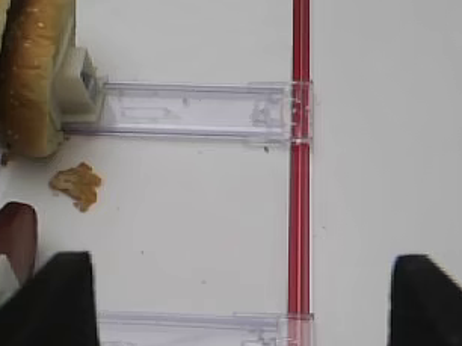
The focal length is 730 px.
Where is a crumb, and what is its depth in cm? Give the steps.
Location: (77, 182)
Edge pixels: (63, 170), (97, 198)
Apparent size = sqrt((97 - 63)**2 + (198 - 170)**2) = 44 px
True size ~ 2.3 cm
Depth = focal length * true size / apparent size = 730 * 2.3 / 44 = 38.2 cm
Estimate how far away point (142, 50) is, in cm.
42.7
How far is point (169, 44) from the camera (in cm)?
43.0
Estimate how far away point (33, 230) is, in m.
0.337
